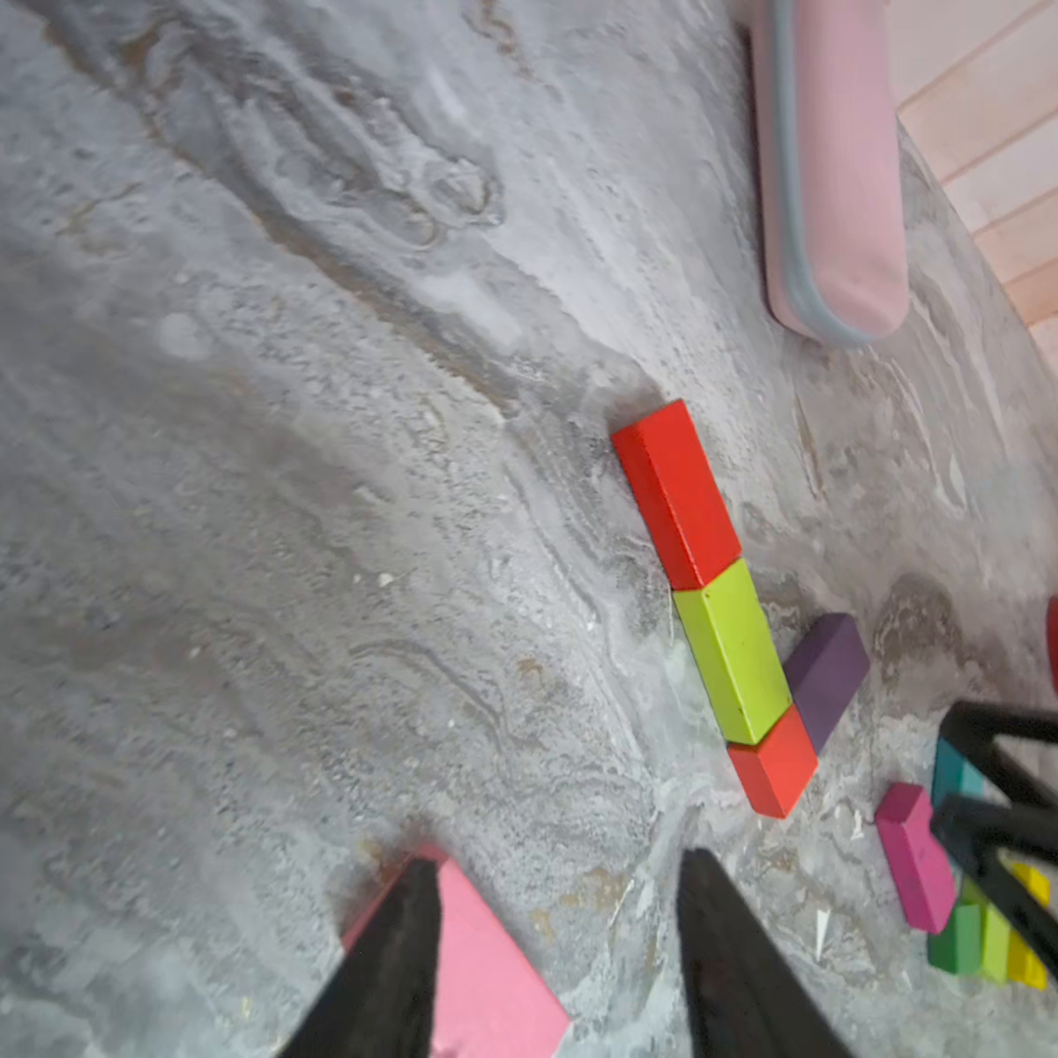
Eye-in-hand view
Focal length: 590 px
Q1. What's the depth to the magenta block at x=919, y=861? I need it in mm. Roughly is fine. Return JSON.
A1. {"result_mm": 281}

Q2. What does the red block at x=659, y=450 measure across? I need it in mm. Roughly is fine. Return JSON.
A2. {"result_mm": 30}

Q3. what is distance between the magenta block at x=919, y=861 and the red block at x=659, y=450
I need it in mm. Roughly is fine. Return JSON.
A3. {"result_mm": 232}

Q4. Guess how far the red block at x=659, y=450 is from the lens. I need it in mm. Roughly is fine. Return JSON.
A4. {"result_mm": 205}

